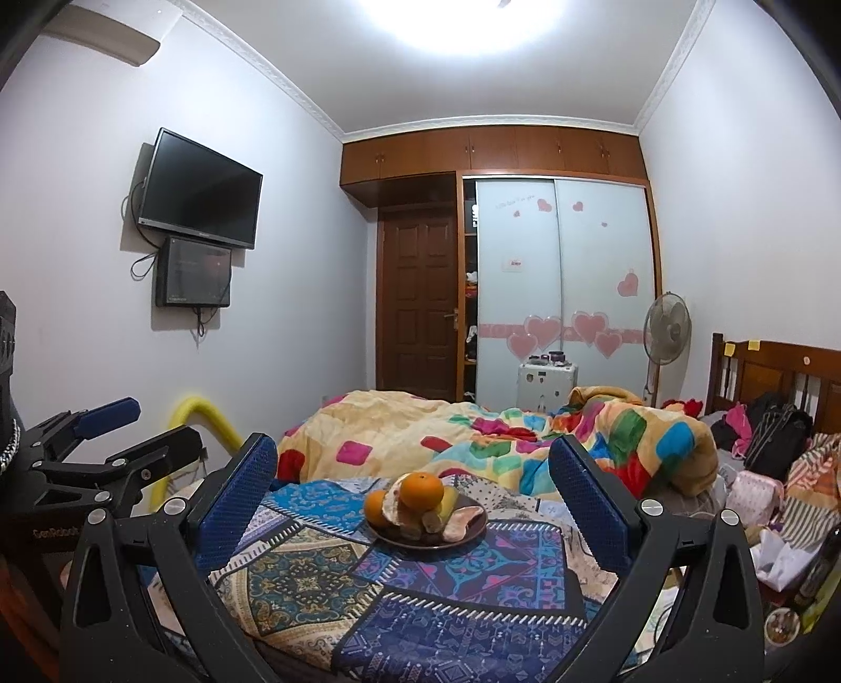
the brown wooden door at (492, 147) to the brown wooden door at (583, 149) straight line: 73.2 centimeters
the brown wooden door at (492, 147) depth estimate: 211.9 centimeters
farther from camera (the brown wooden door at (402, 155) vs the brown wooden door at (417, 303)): the brown wooden door at (417, 303)
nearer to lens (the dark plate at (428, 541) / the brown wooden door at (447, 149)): the dark plate
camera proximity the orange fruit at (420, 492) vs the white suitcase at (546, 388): the orange fruit
